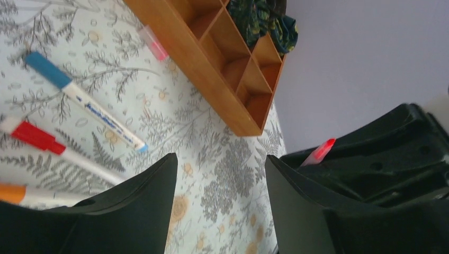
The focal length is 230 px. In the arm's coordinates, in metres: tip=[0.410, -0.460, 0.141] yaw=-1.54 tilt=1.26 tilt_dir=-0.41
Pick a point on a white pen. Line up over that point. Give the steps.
White pen: at (38, 62)
Where the gripper would land: (118, 160)
Offset right in the picture ≈ -0.075 m
Offset up in the picture ≈ 0.072 m
Picture right, in the arm's axes = (cos(yaw), sin(yaw)) = (cos(-1.54), sin(-1.54)) = (0.031, -1.000)
Picture up, in the arm's axes = (-sin(yaw), cos(yaw)) = (1.000, 0.031)
Move = offset right × picture right + offset up × picture up = -0.075 × (0.031, -1.000) + 0.072 × (1.000, 0.031) = (0.070, 0.077) m
Target = tip + move = (0.410, -0.460) + (0.070, 0.077) = (0.480, -0.383) m
Distance to move = √(0.070² + 0.077²) = 0.104 m
Lined up to begin with (within 0.02 m)? 0.104 ≥ 0.02, so no
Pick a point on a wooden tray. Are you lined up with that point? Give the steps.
Wooden tray: at (233, 71)
Where the gripper would land: (118, 160)
Offset right in the picture ≈ 0.152 m
Offset up in the picture ≈ 0.137 m
Picture right, in the arm's axes = (cos(yaw), sin(yaw)) = (cos(-1.54), sin(-1.54)) = (0.031, -1.000)
Picture up, in the arm's axes = (-sin(yaw), cos(yaw)) = (1.000, 0.031)
Move = offset right × picture right + offset up × picture up = 0.152 × (0.031, -1.000) + 0.137 × (1.000, 0.031) = (0.142, -0.148) m
Target = tip + move = (0.410, -0.460) + (0.142, -0.148) = (0.552, -0.608) m
Distance to move = √(0.142² + (-0.148)²) = 0.205 m
Lined up (within 0.02 m)? 0.205 ≥ 0.02, so no
